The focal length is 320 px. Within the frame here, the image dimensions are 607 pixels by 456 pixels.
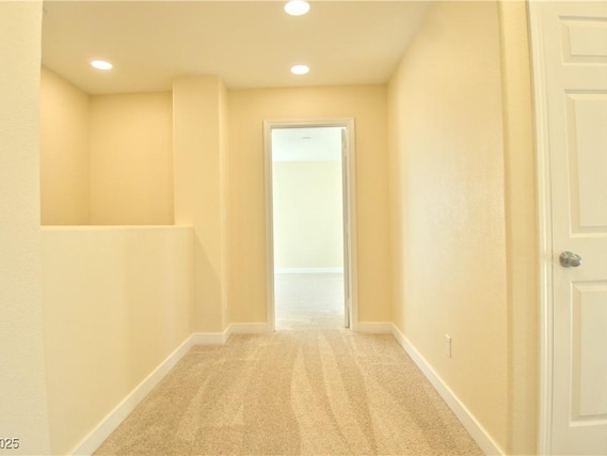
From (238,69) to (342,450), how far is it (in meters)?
2.88

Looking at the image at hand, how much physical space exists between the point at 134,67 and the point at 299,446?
3058 millimetres

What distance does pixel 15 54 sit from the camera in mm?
802

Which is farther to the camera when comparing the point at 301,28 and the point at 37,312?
the point at 301,28

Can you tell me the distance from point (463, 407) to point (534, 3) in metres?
1.93

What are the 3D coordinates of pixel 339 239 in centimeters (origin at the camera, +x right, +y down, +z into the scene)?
(84, 27, 740)

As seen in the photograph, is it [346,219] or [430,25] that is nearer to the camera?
[430,25]

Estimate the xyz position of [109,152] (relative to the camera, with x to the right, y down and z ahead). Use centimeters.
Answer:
(-201, -78, 327)

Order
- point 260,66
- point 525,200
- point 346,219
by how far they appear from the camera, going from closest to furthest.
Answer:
point 525,200
point 260,66
point 346,219

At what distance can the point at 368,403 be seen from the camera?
1.92m

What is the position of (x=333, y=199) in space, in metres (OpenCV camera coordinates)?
(0.69, -0.67, 7.39)

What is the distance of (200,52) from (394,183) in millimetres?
1995

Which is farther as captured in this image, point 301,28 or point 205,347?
point 205,347

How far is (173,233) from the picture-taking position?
8.37 ft

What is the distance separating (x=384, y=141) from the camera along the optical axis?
321 cm

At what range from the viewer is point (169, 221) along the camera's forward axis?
3261 mm

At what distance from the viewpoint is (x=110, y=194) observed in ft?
10.7

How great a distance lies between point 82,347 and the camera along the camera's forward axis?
1501 millimetres

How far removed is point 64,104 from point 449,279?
11.6 feet

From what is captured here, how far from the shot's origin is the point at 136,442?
1608 millimetres

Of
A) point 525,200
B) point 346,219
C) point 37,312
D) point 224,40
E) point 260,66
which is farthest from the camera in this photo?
point 346,219

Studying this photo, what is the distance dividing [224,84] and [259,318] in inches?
92.3

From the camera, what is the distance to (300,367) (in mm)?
2418
